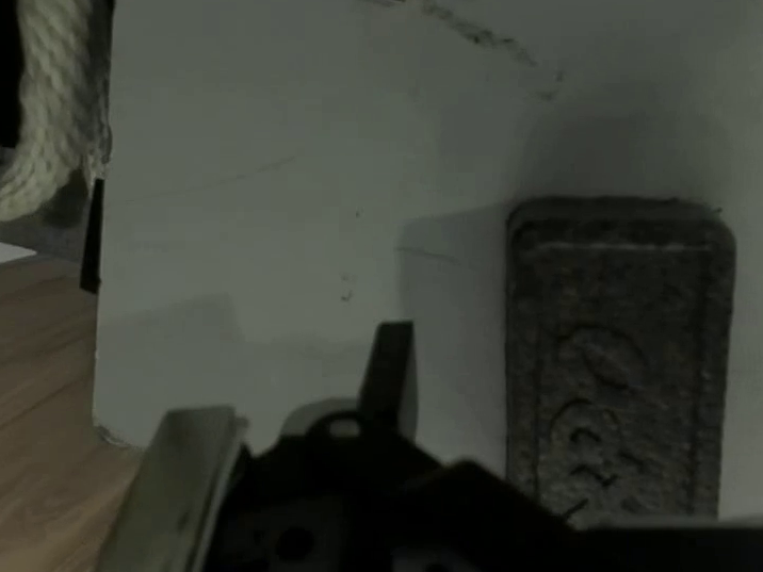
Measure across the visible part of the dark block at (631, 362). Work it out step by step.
Real span ≈ 4.9 cm
Opposite edges: (505, 362), (727, 362)
Span in the image = 727 − 505 = 222 px
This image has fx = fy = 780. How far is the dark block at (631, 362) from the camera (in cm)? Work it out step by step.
Distance = focal length × real span ÷ span in the image = 780 × 4.9 ÷ 222 = 17.2 cm
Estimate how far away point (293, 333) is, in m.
0.213
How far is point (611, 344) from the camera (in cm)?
17.2
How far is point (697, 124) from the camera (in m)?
0.192
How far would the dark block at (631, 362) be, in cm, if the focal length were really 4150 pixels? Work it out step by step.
Distance = focal length × real span ÷ span in the image = 4150 × 4.9 ÷ 222 = 91.6 cm
